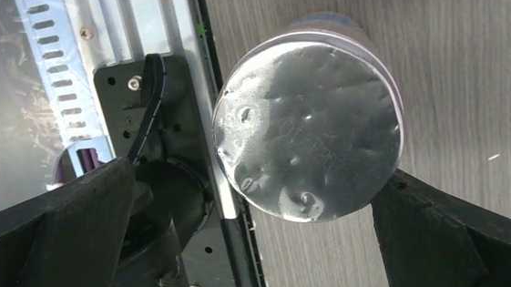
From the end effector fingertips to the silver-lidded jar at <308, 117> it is 44 mm.
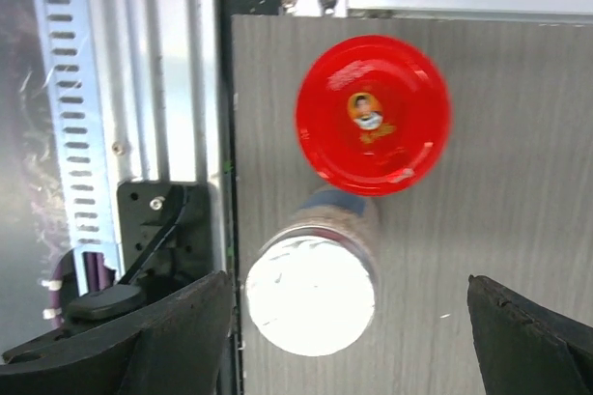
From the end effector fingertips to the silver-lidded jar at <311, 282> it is 32 mm.
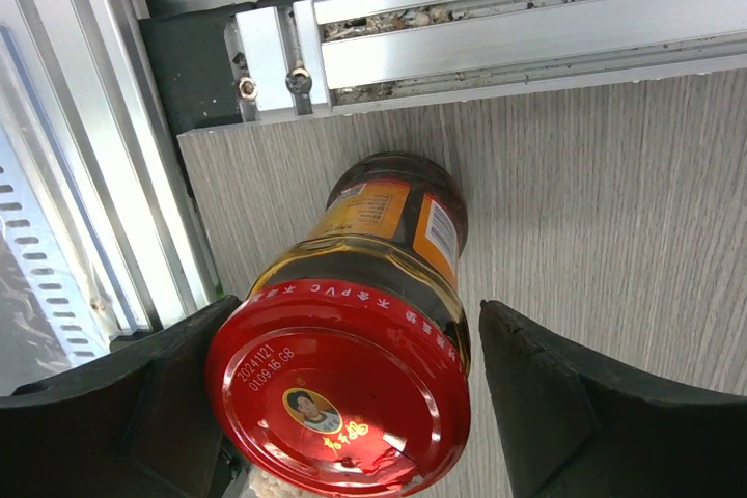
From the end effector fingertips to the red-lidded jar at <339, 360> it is 49 mm.
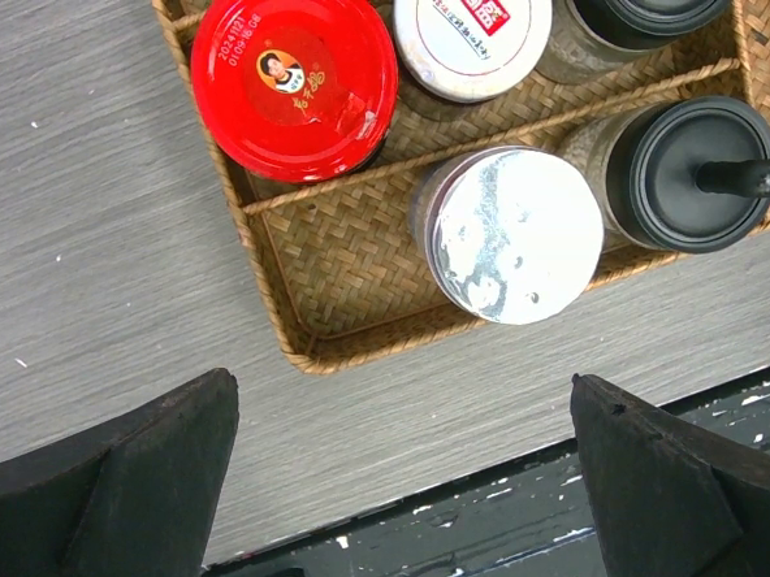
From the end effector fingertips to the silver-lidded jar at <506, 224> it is 63 mm.
